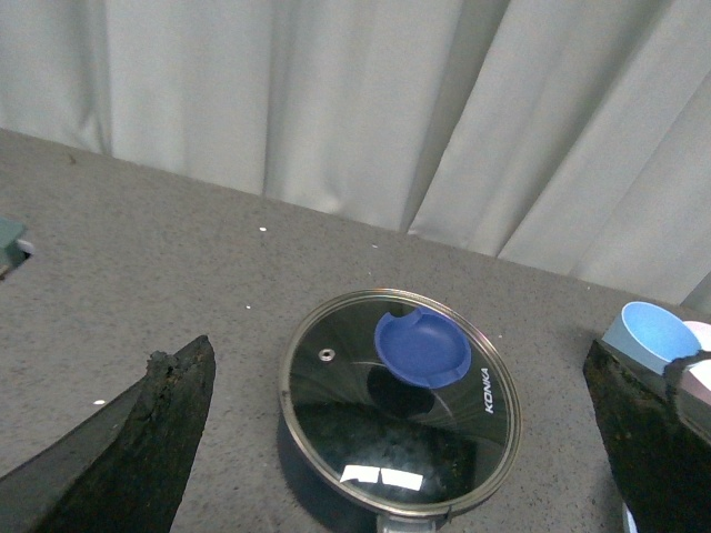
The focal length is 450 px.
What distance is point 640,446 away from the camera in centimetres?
8.1

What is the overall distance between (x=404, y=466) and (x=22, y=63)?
0.604 metres

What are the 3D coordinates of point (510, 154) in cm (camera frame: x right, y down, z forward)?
(17.6, -13.4, 50.1)

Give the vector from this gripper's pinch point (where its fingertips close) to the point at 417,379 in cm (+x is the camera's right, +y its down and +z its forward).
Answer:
(2.5, 4.2, 15.2)

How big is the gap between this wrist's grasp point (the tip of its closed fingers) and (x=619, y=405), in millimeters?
45

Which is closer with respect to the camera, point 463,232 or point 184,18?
point 184,18

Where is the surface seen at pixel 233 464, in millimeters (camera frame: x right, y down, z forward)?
(-89, 140, 324)

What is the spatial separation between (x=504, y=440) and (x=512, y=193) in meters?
0.340

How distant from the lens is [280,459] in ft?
1.071

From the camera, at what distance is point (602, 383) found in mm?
92

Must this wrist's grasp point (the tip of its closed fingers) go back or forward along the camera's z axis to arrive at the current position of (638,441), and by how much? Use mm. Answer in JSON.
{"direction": "back", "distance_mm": 20}

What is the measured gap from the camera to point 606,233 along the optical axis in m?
0.555

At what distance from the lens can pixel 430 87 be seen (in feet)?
1.493

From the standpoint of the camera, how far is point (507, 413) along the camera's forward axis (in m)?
0.298

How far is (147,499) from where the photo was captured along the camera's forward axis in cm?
7.5

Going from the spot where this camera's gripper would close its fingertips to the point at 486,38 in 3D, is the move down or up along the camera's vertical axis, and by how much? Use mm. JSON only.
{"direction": "up", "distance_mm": 252}

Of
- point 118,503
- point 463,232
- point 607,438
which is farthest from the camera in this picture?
point 463,232

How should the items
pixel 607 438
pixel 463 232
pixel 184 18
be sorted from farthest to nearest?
pixel 463 232
pixel 184 18
pixel 607 438

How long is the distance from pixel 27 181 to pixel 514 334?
1.928 feet

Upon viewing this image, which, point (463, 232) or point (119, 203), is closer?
point (119, 203)

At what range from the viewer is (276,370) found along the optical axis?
0.394 metres

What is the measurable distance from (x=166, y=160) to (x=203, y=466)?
40.4cm

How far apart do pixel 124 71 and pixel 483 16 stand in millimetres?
397

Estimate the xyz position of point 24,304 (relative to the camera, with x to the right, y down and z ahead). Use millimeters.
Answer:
(-293, 28, 390)

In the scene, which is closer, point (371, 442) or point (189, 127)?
point (371, 442)

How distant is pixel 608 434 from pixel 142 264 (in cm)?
45.4

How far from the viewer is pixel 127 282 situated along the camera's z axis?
0.431 m
